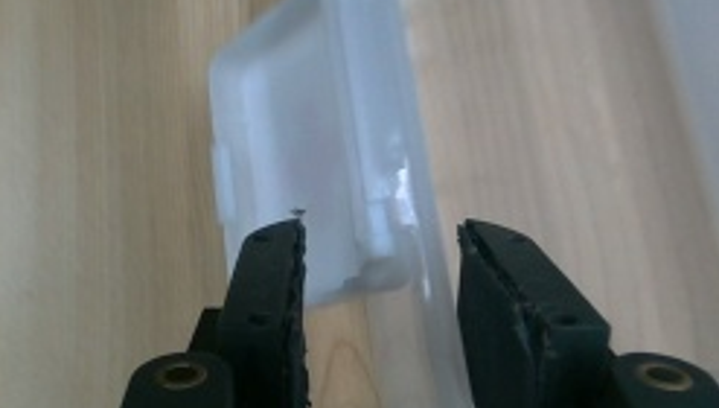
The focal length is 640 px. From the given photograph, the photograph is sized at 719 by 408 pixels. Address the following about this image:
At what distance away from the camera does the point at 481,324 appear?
8.7 centimetres

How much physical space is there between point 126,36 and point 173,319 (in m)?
0.099

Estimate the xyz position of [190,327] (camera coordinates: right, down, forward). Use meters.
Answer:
(-0.053, 0.039, 0.193)

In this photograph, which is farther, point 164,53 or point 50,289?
point 164,53

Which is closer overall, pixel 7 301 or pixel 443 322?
pixel 443 322

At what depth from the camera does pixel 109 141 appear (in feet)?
0.676

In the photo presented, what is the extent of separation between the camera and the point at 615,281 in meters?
0.213

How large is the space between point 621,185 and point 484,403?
15.9 cm

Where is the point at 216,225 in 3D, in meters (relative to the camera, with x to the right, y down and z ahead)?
(-0.046, 0.007, 0.203)

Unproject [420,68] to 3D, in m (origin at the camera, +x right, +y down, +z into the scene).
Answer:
(0.021, -0.047, 0.226)

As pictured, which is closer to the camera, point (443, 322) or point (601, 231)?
point (443, 322)

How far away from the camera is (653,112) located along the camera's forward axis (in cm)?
23.3

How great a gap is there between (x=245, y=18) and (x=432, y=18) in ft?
0.219

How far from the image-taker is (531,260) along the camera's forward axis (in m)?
0.089

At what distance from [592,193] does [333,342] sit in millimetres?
102

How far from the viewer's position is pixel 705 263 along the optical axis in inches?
8.62

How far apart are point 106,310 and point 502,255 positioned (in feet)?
0.471

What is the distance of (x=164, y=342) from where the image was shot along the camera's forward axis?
0.191 meters

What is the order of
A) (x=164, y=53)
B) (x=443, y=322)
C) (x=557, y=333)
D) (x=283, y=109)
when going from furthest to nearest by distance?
(x=164, y=53), (x=283, y=109), (x=443, y=322), (x=557, y=333)

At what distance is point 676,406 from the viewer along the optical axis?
0.064 m

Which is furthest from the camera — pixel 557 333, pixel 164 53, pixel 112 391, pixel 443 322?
pixel 164 53

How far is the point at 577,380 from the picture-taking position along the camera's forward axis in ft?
0.235

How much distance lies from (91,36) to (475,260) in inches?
6.99
